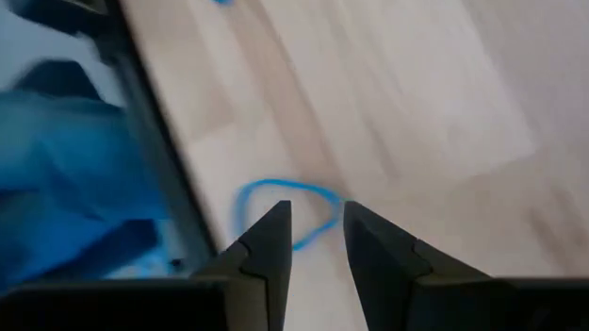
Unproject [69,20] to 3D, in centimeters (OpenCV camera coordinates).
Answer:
(-14.7, -9.4, 19.6)

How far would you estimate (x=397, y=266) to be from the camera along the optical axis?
0.218 feet

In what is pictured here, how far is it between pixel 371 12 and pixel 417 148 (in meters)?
0.08

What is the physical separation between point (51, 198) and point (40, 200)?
1.9cm

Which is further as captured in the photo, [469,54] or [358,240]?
[469,54]

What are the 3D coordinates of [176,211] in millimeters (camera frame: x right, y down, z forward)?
(-81, 32, 209)

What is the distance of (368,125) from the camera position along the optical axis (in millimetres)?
173

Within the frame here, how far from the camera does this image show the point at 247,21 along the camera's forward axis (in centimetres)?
19.1

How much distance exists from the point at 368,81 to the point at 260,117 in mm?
68

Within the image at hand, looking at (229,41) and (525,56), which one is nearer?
(525,56)

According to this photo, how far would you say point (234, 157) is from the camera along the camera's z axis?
20.0 centimetres

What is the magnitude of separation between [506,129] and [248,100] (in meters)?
0.14

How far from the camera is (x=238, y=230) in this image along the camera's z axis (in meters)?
0.20

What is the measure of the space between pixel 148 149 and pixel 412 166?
0.568 ft

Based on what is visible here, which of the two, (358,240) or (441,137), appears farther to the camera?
(441,137)

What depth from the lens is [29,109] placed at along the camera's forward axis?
429 mm

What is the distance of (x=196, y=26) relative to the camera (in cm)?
20.2

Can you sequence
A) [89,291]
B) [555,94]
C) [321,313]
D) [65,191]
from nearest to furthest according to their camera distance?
[89,291]
[555,94]
[321,313]
[65,191]

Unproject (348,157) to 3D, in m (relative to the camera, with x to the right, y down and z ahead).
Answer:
(0.031, -0.005, 0.177)

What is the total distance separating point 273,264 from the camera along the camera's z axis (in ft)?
0.21

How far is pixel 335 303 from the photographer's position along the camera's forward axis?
0.18m

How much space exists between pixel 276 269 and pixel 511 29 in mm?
165

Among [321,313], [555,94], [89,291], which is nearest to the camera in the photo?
[89,291]
